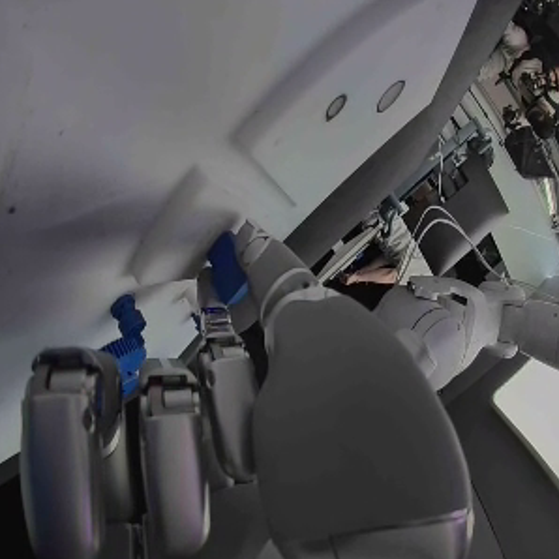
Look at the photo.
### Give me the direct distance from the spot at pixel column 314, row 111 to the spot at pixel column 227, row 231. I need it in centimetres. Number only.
6.3

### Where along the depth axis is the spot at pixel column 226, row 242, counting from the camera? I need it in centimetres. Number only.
12.8

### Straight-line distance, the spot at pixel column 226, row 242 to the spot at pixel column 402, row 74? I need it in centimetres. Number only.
12.6

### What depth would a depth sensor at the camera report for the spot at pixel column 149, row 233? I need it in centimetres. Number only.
9.4

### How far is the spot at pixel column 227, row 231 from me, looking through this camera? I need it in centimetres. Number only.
13.1

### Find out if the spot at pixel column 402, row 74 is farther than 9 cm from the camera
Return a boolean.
true

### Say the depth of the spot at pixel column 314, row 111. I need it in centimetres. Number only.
10.3

